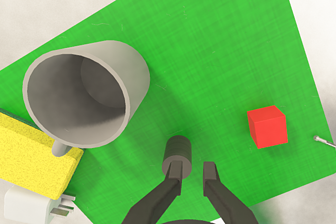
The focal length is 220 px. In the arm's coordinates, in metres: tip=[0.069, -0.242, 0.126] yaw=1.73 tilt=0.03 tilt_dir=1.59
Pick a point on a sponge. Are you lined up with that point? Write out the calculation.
Sponge: pixel (32, 157)
Spot straight below the gripper: (191, 122)
Offset right in the image ~ -0.166 m
Offset up in the image ~ -0.029 m
Image right, in the arm's axes = (cos(yaw), sin(yaw)) = (cos(1.73), sin(1.73)) = (-0.159, 0.987)
Image up, in the arm's axes = (-sin(yaw), cos(yaw)) = (-0.987, -0.159)
Move = offset right * image right + offset up * image up = -0.166 * (-0.159, 0.987) + (-0.029) * (-0.987, -0.159) = (0.055, -0.159) m
Goal = tip + move = (0.069, -0.242) + (0.055, -0.159) = (0.124, -0.401) m
Length of the move = sqrt(0.055**2 + (-0.159)**2) = 0.168 m
Lined up (within 0.02 m)? 0.168 >= 0.02, so no
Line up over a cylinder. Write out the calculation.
Cylinder: pixel (178, 152)
Spot straight below the gripper: (191, 122)
Offset right in the image ~ -0.013 m
Offset up in the image ~ -0.016 m
Image right, in the arm's axes = (cos(yaw), sin(yaw)) = (cos(1.73), sin(1.73)) = (-0.159, 0.987)
Image up, in the arm's axes = (-sin(yaw), cos(yaw)) = (-0.987, -0.159)
Move = offset right * image right + offset up * image up = -0.013 * (-0.159, 0.987) + (-0.016) * (-0.987, -0.159) = (0.018, -0.010) m
Goal = tip + move = (0.069, -0.242) + (0.018, -0.010) = (0.087, -0.252) m
Length of the move = sqrt(0.018**2 + (-0.010)**2) = 0.021 m
Lined up to begin with (within 0.02 m)? 0.021 >= 0.02, so no
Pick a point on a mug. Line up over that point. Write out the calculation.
Mug: pixel (85, 93)
Spot straight below the gripper: (191, 122)
Offset right in the image ~ -0.109 m
Offset up in the image ~ 0.035 m
Image right, in the arm's axes = (cos(yaw), sin(yaw)) = (cos(1.73), sin(1.73)) = (-0.159, 0.987)
Image up, in the arm's axes = (-sin(yaw), cos(yaw)) = (-0.987, -0.159)
Move = offset right * image right + offset up * image up = -0.109 * (-0.159, 0.987) + 0.035 * (-0.987, -0.159) = (-0.017, -0.113) m
Goal = tip + move = (0.069, -0.242) + (-0.017, -0.113) = (0.052, -0.355) m
Length of the move = sqrt((-0.017)**2 + (-0.113)**2) = 0.114 m
Lined up to begin with (within 0.02 m)? 0.114 >= 0.02, so no
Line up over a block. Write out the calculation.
Block: pixel (267, 126)
Spot straight below the gripper: (191, 122)
Offset right in the image ~ 0.075 m
Offset up in the image ~ 0.011 m
Image right, in the arm's axes = (cos(yaw), sin(yaw)) = (cos(1.73), sin(1.73)) = (-0.159, 0.987)
Image up, in the arm's axes = (-sin(yaw), cos(yaw)) = (-0.987, -0.159)
Move = offset right * image right + offset up * image up = 0.075 * (-0.159, 0.987) + 0.011 * (-0.987, -0.159) = (-0.023, 0.072) m
Goal = tip + move = (0.069, -0.242) + (-0.023, 0.072) = (0.046, -0.170) m
Length of the move = sqrt((-0.023)**2 + 0.072**2) = 0.076 m
Lined up to begin with (within 0.02 m)? 0.076 >= 0.02, so no
